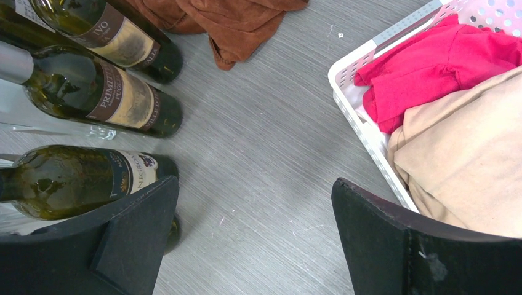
> Moving the bottle at pixel (80, 89) the greatest distance sideways to touch a side border, which border, right or left, would it touch?
[1] right
[2] left
[1] right
> If the picture stays fixed, which way must the frame move to put the basket at pixel (493, 13) in the centre, left or right?
[1] right
[2] left
[1] right
